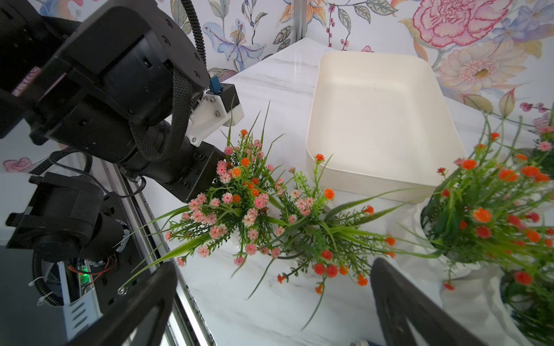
What's the distance to point x=233, y=292 from the camera position? A rough figure will do.
Answer: Approximately 29 cm
What's the distance to point x=214, y=72 from the camera position? A rough figure will do.
Answer: Approximately 62 cm
What's the distance to point x=372, y=278 from the camera position? A rough figure will do.
Answer: Approximately 10 cm
What's the distance to point x=207, y=201 from the camera position? A rough figure will do.
Answer: Approximately 21 cm
What's the distance to point x=270, y=19 from the camera position? A rough figure will do.
Answer: Approximately 64 cm
What's the distance to point x=450, y=211 from the camera position? A rough figure will do.
Answer: Approximately 20 cm
What is the distance between point x=116, y=32 and point x=207, y=201, measured point to point? A rough figure will do.
Answer: Approximately 15 cm
